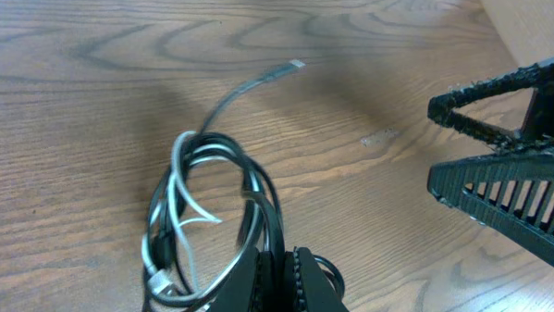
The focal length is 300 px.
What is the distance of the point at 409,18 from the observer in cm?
62.6

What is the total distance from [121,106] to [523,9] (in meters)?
0.865

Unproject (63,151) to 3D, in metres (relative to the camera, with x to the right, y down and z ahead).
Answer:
(-0.232, -0.005, 0.326)

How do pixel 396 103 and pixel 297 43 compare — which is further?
pixel 396 103

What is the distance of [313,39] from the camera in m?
0.510

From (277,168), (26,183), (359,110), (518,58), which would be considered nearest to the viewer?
(26,183)

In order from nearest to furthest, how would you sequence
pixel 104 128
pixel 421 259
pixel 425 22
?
pixel 104 128 → pixel 421 259 → pixel 425 22

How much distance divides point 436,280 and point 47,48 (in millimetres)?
599

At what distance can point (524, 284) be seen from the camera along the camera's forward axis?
49.4cm

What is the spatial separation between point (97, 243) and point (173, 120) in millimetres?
161

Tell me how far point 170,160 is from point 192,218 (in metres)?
0.075

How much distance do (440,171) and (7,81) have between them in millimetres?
427

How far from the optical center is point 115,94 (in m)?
0.365

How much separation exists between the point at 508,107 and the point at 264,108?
56.7cm

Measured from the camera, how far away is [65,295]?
28.6 centimetres

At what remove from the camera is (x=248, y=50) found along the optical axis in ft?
1.492

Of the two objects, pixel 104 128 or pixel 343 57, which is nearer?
pixel 104 128

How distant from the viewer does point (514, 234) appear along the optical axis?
123mm

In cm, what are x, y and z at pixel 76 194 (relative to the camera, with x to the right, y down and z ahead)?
(-21.2, 4.1, 31.6)

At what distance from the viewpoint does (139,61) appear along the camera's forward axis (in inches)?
15.35

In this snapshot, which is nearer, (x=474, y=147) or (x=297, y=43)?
(x=297, y=43)

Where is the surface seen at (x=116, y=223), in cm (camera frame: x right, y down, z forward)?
(-17.2, 7.2, 32.1)

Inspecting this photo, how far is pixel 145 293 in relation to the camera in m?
0.302
